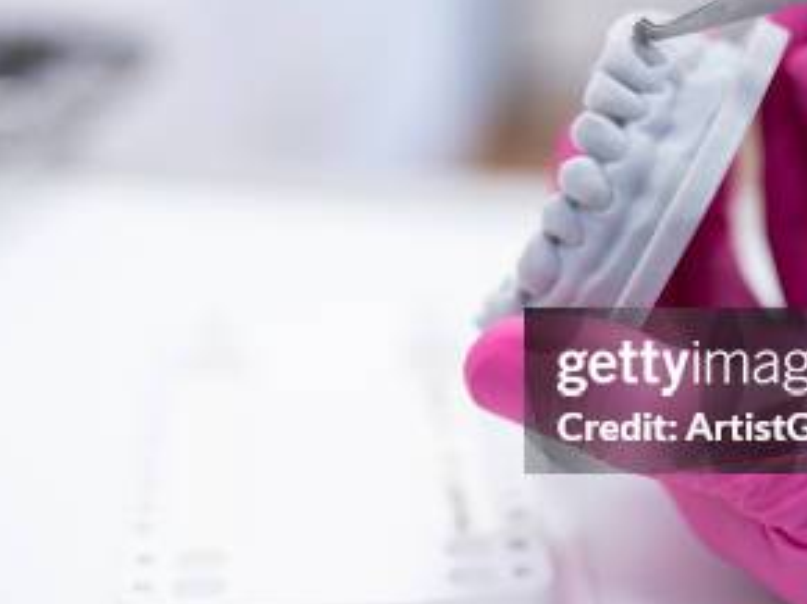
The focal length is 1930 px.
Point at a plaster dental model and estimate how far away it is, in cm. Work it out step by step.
Pixel: (641, 167)
Edges: (486, 322), (764, 20)
Size in pixels = √((764 - 486)² + (322 - 20)²) = 410 px
Real size ≈ 5.5 cm
Distance from the camera = focal length · real size / size in pixels = 1930 · 5.5 / 410 = 25.9 cm
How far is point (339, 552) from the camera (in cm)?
28.0
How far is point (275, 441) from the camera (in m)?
0.307
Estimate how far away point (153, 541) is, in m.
0.284
